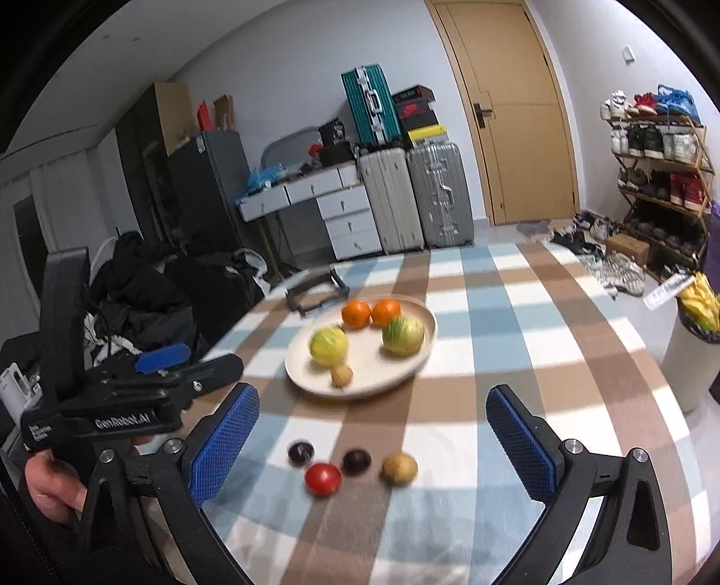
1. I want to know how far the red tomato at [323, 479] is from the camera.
Approx. 0.197 m.
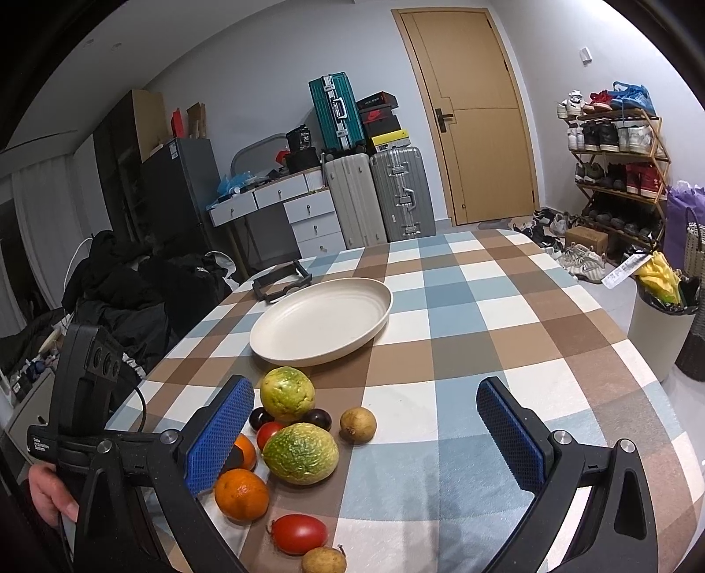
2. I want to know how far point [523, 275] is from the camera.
Approx. 0.384 m.
